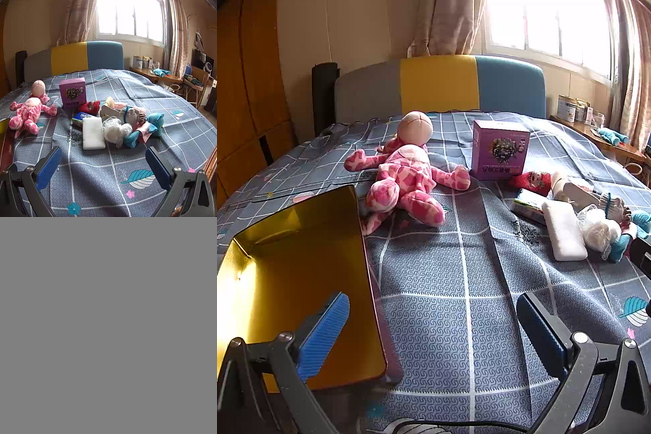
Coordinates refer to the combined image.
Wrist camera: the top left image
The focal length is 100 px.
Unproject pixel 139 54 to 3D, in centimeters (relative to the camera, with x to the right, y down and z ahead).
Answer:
(44.8, -76.6, 125.8)

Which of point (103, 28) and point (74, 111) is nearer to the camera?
point (74, 111)

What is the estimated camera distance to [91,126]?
28.0 centimetres

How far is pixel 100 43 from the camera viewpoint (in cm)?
89.7

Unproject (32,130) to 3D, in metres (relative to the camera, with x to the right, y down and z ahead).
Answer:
(-0.234, 0.063, 0.247)

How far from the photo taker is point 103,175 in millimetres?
184

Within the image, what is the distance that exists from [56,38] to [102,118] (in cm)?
119.1

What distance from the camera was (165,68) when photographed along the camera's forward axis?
139.1cm

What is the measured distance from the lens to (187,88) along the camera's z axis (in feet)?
4.268

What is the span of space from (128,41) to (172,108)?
3.804 ft

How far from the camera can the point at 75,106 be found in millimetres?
413

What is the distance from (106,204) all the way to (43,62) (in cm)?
116.8

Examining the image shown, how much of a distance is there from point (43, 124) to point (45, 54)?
2.956 feet

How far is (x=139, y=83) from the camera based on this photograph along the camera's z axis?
0.614 meters

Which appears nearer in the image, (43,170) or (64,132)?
(43,170)

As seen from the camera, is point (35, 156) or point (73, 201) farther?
point (35, 156)

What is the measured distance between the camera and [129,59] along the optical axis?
1.262 meters

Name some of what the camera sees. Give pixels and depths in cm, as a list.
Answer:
- white sponge (93, 133): 26.5 cm
- purple box (73, 93): 37.9 cm
- pink plush (28, 115): 27.3 cm
